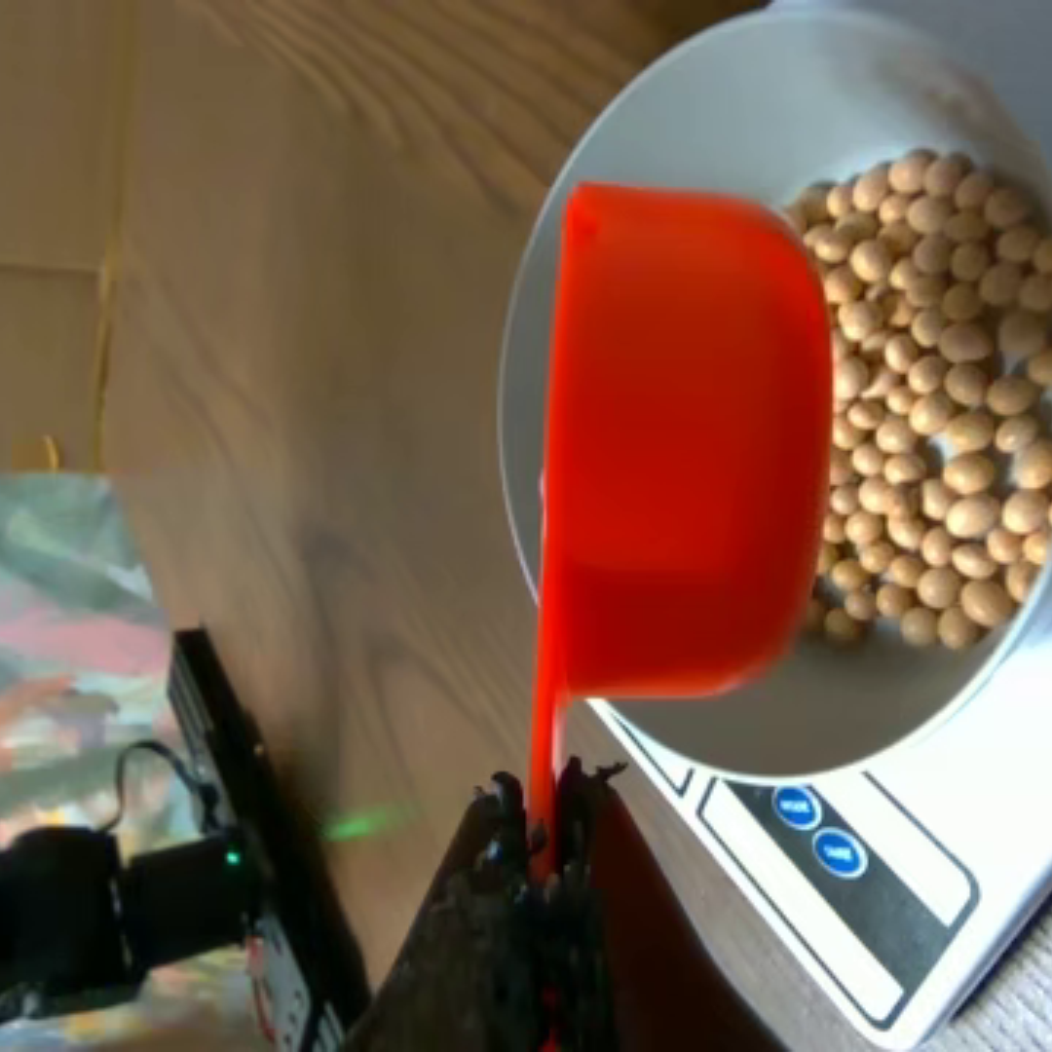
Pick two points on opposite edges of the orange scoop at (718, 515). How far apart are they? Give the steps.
Actual size ≈ 3.1 cm
Edges: (544, 504), (818, 522)
Size in pixels = √((818 − 544)² + (522 − 504)²) = 275 px
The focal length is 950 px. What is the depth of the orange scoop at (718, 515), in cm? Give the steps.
Distance from the camera = focal length × actual size / size in pixels = 950 × 3.1 / 275 = 10.7 cm
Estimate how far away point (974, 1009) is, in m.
0.209
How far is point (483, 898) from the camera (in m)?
0.075
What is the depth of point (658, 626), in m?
0.102
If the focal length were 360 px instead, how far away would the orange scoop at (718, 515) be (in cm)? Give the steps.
Distance from the camera = focal length × actual size / size in pixels = 360 × 3.1 / 275 = 4.1 cm
